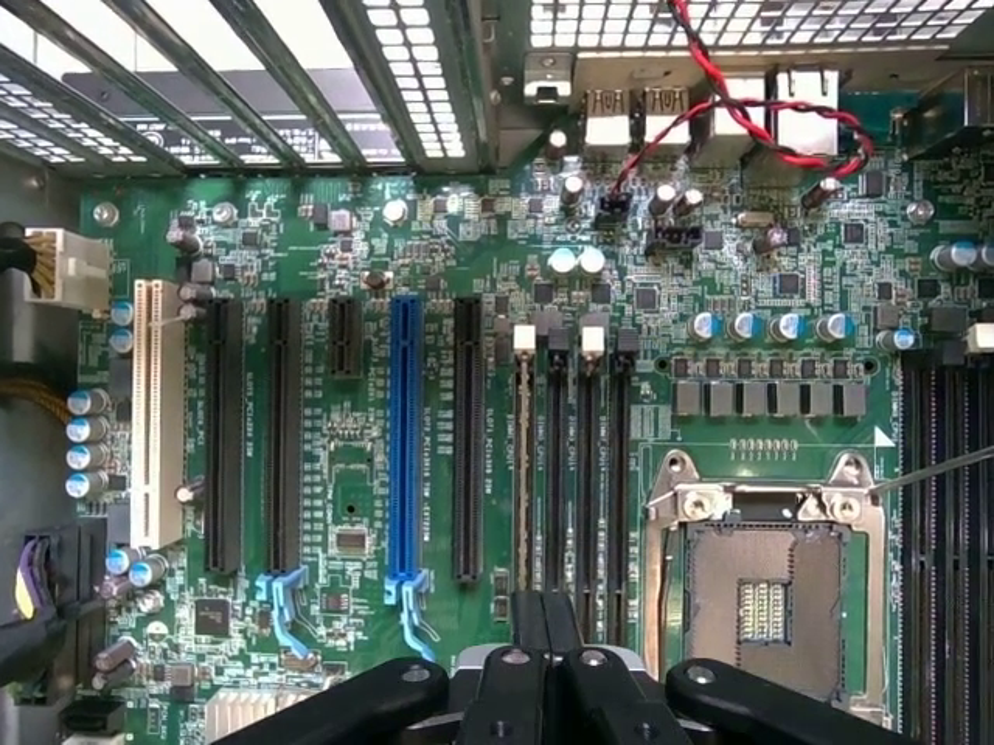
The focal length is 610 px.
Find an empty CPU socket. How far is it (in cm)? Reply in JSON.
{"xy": [766, 582], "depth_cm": 19.6}
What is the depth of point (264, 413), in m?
0.205
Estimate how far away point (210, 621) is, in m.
0.204
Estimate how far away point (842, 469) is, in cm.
19.6
